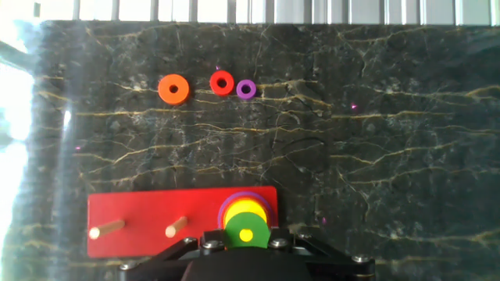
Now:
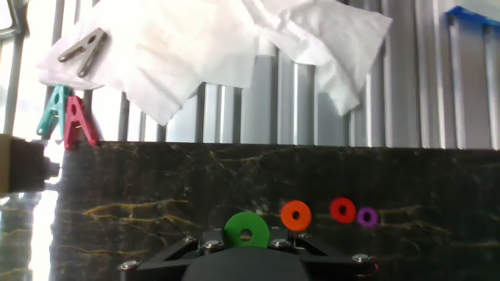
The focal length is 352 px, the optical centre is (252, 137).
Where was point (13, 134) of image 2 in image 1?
out of view
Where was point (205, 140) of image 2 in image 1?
[81, 18]
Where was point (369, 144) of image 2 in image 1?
[254, 21]
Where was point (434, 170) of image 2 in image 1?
[318, 45]
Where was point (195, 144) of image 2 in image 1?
[72, 21]
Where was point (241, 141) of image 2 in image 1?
[120, 17]
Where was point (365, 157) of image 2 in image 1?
[248, 33]
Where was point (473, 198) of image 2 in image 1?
[357, 72]
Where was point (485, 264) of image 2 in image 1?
[368, 136]
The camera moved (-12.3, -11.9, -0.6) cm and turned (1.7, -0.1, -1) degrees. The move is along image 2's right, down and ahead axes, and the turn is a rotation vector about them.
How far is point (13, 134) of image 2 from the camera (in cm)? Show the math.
Same point in image 1: out of view, so can't triangulate
Depth: about 36.9 cm
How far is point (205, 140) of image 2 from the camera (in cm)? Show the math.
Same point in image 1: (81, 18)
Lens distortion: small
Without the rotation = (81, 18) rotated by (-1.7, 0.1, 1) degrees = (85, 27)
Disparity in x = 85 - 205 = -120 px
Pixels from centre = 85 - 252 = -167 px
Depth = (focal length * move right - pixels from centre * move ahead) / disparity = (352 * (-12.3) - (-167) * (-0.6)) / (-120) = (-4329.6 - 100.2) / (-120) = -4429.8 / (-120) = 36.9 cm
